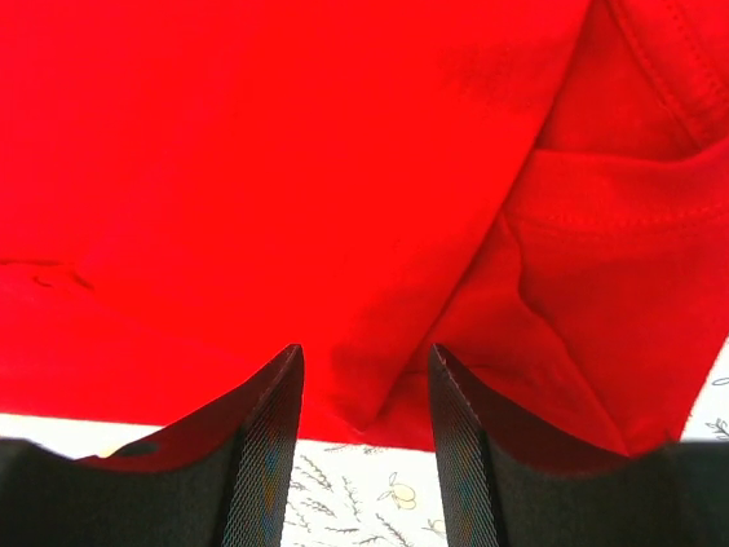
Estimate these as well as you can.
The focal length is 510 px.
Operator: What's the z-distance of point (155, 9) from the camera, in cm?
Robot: about 15.3 cm
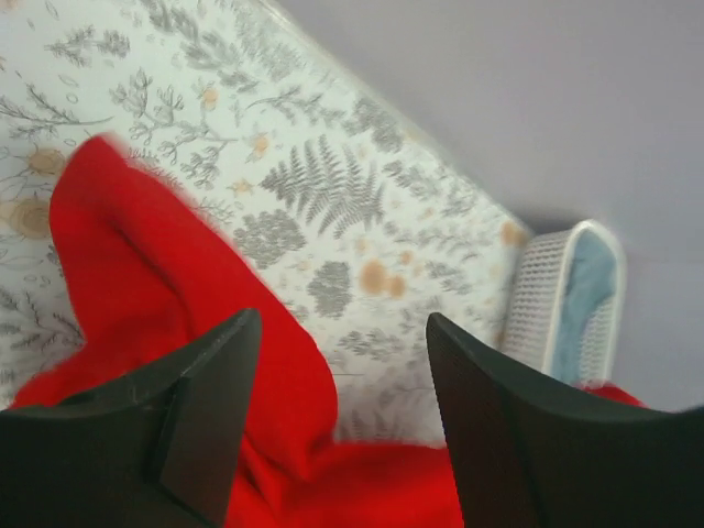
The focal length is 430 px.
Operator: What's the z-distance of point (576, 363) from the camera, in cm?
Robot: about 75.5 cm
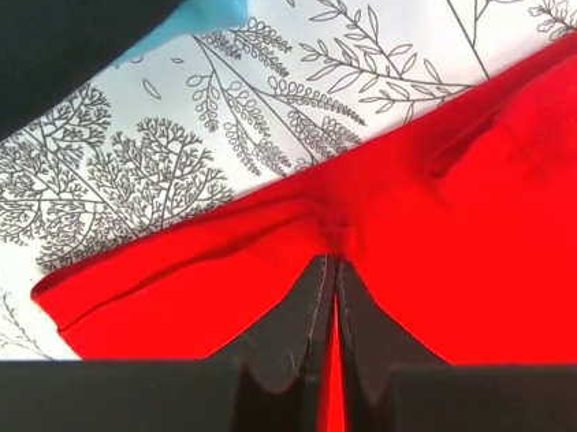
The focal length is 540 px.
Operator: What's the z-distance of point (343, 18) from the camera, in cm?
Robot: about 13.4 cm
